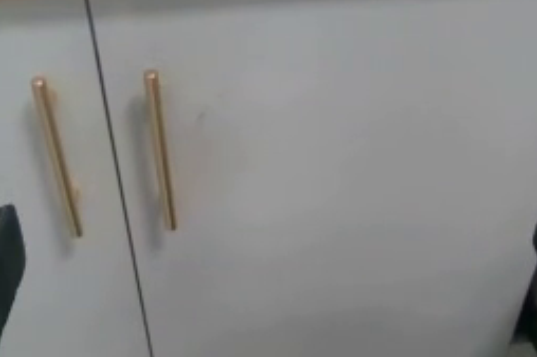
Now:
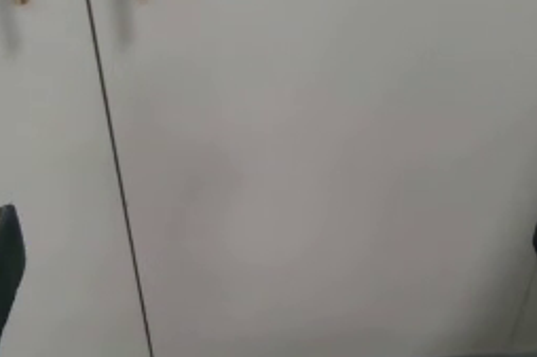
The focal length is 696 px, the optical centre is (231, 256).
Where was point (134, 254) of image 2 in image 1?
out of view
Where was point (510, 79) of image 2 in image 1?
[467, 259]
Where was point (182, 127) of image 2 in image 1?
[200, 301]
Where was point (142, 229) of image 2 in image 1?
out of view
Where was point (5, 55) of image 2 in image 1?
[59, 259]
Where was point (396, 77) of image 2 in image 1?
[374, 261]
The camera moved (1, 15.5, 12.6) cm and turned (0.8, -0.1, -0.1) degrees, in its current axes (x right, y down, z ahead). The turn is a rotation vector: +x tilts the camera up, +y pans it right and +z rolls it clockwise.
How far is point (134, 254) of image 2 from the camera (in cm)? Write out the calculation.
Match in image 1: out of view, so can't triangulate
Depth ~ 63.7 cm
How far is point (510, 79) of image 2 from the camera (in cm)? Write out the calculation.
Match in image 1: (467, 259)
Lens distortion: small
Without the rotation = (467, 259) rotated by (-0.8, 0.1, 0.1) degrees = (468, 269)
Parallax in y = 269 - 79 = 190 px
Pixels from centre = 269 - 256 = 13 px
Depth = (focal length * move down - pixels from centre * move ahead) / parallax = (696 * 15.5 - 13 * 12.6) / 190 = (10788 - 163.8) / 190 = 10624.2 / 190 = 55.9 cm
